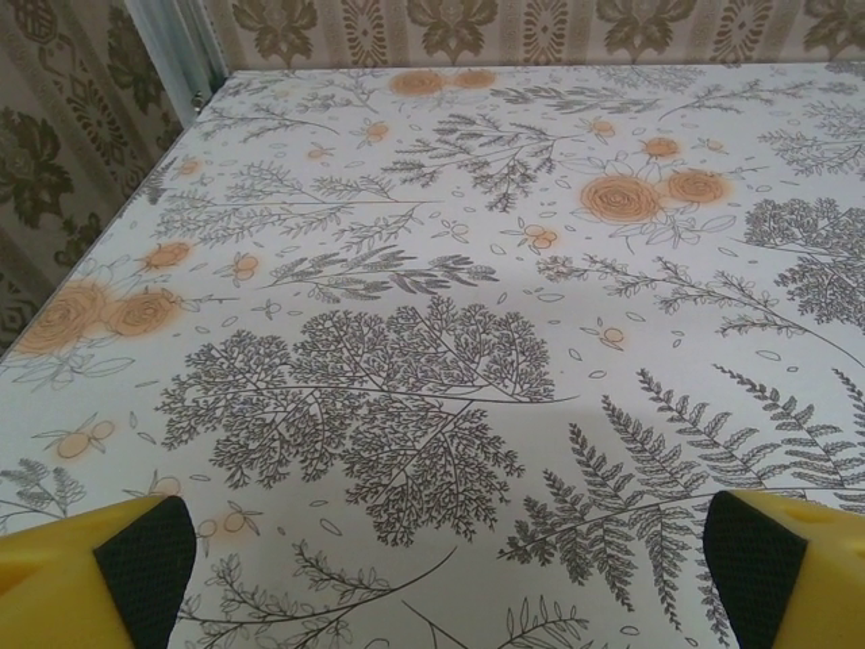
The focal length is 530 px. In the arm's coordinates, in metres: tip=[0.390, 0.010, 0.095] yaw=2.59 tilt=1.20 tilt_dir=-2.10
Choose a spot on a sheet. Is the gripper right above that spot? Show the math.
Sheet: pixel (449, 337)
Where the gripper would land: (462, 629)
Gap right in the picture ≈ -0.002 m
Gap up in the picture ≈ 0.109 m
Picture right, in the arm's axes = (cos(yaw), sin(yaw)) = (cos(2.59), sin(2.59)) = (-0.852, 0.524)
Picture up, in the arm's axes = (-sin(yaw), cos(yaw)) = (-0.524, -0.852)
Move = gap right × picture right + gap up × picture up = -0.002 × (-0.852, 0.524) + 0.109 × (-0.524, -0.852) = (-0.055, -0.094) m
Goal = tip + move = (0.390, 0.010) + (-0.055, -0.094) = (0.335, -0.084) m
Distance to move = √((-0.055)² + (-0.094)²) = 0.109 m
Lined up (within 0.02 m)? 0.109 ≥ 0.02, so no
